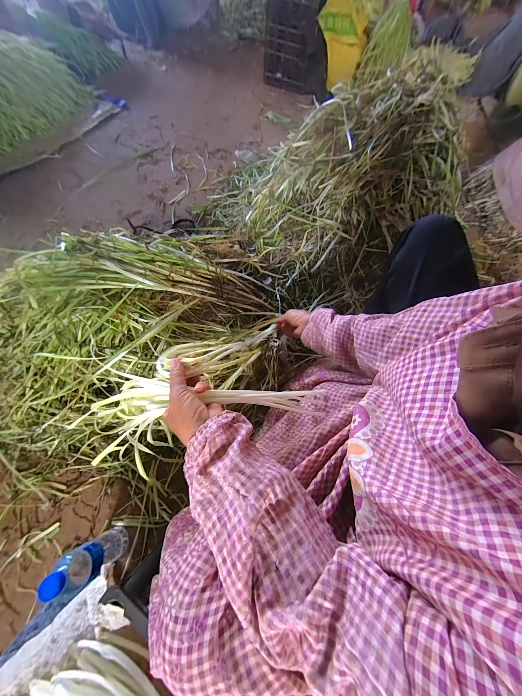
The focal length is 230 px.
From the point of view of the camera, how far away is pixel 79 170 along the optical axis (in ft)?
3.608

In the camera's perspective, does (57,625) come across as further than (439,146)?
No

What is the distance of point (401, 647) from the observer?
14.3 cm

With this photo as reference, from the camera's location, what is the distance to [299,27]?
1.420m

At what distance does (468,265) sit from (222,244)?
0.619 m

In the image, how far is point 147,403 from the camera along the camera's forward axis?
12.05 inches

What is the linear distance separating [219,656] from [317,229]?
0.881 m

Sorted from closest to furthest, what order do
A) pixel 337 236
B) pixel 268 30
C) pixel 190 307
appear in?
1. pixel 190 307
2. pixel 337 236
3. pixel 268 30

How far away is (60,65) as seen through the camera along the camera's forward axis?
4.205 ft

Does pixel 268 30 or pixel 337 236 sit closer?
pixel 337 236

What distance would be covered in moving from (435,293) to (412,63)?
829 mm

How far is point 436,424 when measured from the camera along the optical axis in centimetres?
19.9

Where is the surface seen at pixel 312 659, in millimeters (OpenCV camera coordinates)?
(38, 234, 173)

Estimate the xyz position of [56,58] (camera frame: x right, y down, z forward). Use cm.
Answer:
(-112.9, -160.2, 127.1)

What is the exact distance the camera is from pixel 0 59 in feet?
3.638

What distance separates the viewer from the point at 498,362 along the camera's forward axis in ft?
0.514

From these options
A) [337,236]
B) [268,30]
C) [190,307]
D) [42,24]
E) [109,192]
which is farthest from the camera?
[268,30]

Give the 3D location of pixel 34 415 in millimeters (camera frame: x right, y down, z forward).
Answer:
(-557, 165, 565)

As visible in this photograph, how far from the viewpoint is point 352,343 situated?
1.425ft

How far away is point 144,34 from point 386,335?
2788 mm

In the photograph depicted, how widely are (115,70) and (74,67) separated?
12.21 inches

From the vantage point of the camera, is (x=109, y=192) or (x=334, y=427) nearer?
(x=334, y=427)

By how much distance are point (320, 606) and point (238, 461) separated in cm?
12.5
